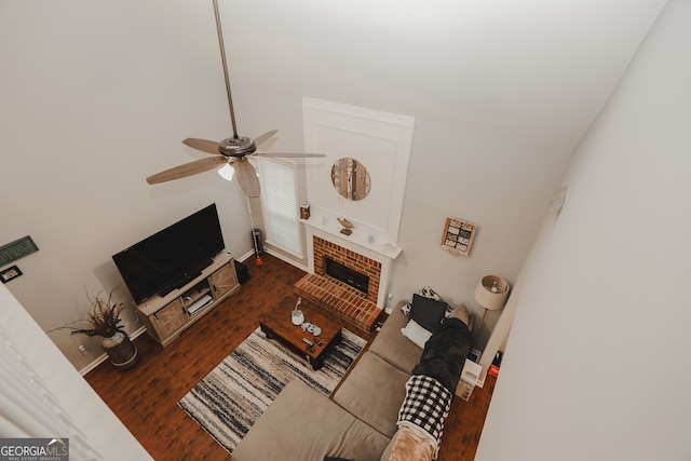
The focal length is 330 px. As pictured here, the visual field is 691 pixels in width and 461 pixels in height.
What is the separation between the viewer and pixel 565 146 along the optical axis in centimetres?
291

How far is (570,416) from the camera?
65 centimetres

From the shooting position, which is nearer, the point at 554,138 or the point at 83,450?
the point at 83,450

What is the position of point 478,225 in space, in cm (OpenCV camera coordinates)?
(152, -6, 372)

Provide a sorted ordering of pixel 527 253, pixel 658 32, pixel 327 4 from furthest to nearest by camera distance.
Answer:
pixel 527 253
pixel 327 4
pixel 658 32

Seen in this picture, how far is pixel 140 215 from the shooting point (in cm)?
430

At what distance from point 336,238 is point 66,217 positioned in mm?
3228

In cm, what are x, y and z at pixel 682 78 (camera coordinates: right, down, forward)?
(75, -34, 73)

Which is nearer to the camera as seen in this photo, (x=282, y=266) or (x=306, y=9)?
(x=306, y=9)

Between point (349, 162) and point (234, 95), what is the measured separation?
207 centimetres

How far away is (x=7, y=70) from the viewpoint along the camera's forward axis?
9.62ft

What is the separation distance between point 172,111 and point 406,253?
11.8ft

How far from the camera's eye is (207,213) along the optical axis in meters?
4.82

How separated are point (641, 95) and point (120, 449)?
216 centimetres

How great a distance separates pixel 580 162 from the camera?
218 centimetres

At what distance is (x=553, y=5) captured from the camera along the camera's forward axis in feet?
5.73

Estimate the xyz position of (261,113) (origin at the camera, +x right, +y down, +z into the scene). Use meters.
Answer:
(-1.20, -1.67, 4.69)

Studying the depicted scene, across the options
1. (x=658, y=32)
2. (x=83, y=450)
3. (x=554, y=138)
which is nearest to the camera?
(x=83, y=450)

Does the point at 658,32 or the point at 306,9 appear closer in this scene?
the point at 658,32

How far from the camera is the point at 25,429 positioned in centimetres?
55

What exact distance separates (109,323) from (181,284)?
3.09 ft

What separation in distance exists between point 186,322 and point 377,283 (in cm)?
290

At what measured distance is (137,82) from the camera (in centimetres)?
379
